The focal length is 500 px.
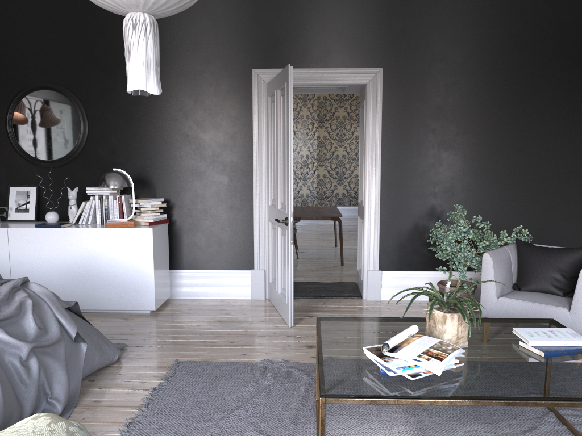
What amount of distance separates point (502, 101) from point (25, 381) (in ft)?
16.5

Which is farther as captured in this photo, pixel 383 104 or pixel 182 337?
pixel 383 104

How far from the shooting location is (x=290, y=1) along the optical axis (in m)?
5.32

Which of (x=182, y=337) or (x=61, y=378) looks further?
(x=182, y=337)

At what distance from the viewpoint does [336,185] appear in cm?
1455

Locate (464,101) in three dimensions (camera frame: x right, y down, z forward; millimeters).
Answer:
(1854, -1348, 5380)

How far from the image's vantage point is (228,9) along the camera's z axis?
211 inches

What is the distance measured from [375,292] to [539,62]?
2.99 metres

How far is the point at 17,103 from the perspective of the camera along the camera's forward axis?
5521mm

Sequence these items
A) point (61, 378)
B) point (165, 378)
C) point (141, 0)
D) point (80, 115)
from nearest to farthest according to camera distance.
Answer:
1. point (141, 0)
2. point (61, 378)
3. point (165, 378)
4. point (80, 115)

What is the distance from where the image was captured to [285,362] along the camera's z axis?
149 inches

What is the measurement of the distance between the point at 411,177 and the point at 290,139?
1689 mm

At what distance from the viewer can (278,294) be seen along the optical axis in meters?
5.15

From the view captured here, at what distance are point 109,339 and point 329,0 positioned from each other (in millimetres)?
4017

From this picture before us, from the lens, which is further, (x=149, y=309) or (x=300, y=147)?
(x=300, y=147)

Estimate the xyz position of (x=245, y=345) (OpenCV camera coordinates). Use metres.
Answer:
(-0.38, 0.99, 4.22)

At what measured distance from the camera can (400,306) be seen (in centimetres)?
540

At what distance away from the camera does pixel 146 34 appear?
96.8 inches

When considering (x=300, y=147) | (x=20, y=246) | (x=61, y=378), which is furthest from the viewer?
(x=300, y=147)

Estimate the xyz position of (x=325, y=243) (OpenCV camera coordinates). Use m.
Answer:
(0.67, 0.30, 9.82)

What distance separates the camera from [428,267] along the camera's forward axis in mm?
5611

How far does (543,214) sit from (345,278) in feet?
8.22

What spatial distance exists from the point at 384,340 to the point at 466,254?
219cm
